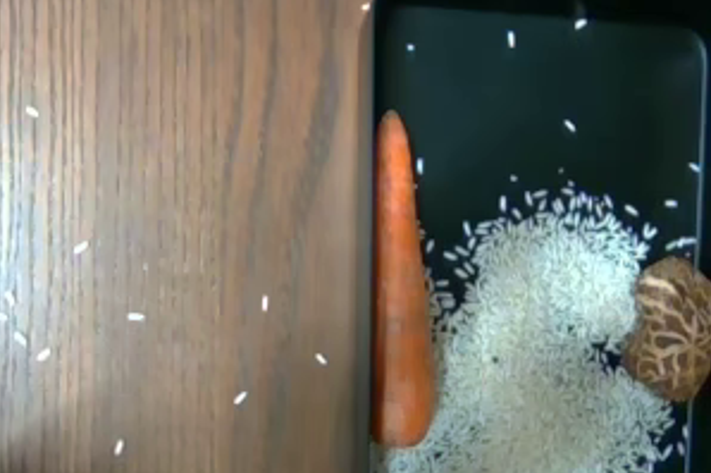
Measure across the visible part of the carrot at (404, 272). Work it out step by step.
True size ≈ 12.5 cm
Endpoints: (402, 445), (406, 135)
Apparent size = √((406 − 402)² + (445 − 135)²) = 310 px
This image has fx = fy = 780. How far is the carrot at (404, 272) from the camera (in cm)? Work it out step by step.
Distance from the camera = focal length × true size / apparent size = 780 × 12.5 / 310 = 31.5 cm
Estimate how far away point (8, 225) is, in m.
0.30
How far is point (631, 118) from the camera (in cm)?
34.9
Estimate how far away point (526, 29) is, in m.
0.34
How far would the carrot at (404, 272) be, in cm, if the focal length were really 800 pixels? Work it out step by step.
Distance from the camera = focal length × true size / apparent size = 800 × 12.5 / 310 = 32.3 cm
